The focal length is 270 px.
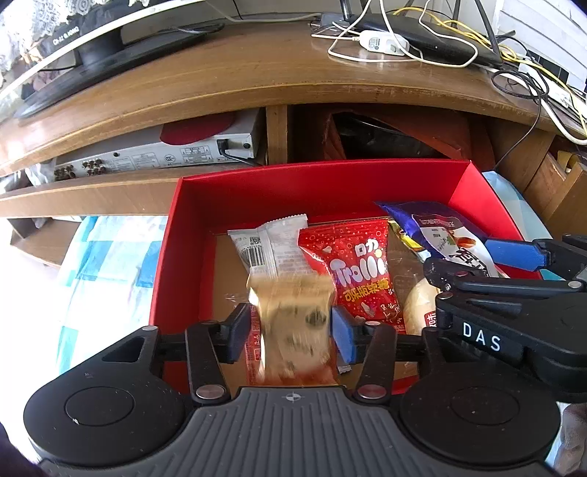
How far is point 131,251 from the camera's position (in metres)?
0.258

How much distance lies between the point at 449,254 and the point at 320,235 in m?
0.099

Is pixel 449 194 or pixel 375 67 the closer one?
pixel 375 67

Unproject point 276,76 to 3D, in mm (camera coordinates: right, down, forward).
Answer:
(-14, -143, 198)

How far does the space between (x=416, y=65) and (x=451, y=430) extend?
325 mm

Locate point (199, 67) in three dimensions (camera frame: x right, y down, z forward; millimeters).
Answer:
(-100, -192, 235)

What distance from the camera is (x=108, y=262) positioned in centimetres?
24.9

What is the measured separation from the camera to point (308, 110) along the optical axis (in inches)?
11.55

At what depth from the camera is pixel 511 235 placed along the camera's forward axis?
0.594 feet

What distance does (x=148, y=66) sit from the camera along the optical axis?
0.278 meters

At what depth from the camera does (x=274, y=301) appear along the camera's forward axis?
0.149 metres

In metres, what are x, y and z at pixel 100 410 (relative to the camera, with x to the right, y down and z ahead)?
(-0.045, 0.038, 0.044)

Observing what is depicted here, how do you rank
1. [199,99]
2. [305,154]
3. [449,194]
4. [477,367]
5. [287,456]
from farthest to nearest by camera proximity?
[305,154] → [449,194] → [199,99] → [477,367] → [287,456]

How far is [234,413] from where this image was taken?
5.3 cm

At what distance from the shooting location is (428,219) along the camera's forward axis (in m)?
0.209

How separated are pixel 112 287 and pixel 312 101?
0.835ft

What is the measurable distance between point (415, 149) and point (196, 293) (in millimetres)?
316

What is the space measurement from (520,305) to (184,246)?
0.708 feet

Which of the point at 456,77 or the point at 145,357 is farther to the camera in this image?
the point at 456,77

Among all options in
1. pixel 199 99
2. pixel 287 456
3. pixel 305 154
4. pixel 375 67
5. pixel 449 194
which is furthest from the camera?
pixel 305 154

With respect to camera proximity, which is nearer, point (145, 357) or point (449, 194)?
point (145, 357)

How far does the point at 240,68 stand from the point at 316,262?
0.196 metres

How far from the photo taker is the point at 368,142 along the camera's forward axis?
32.2 cm
